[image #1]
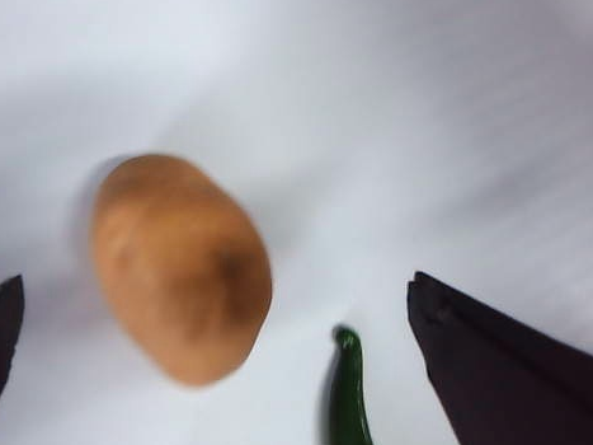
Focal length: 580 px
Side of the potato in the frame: left.
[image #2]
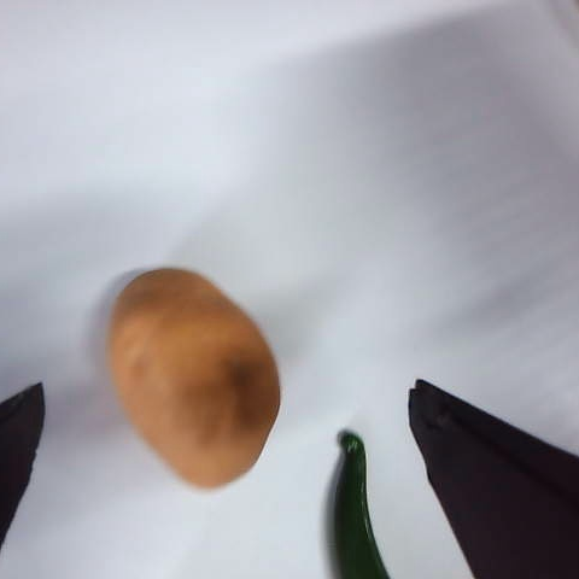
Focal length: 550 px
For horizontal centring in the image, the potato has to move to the right.
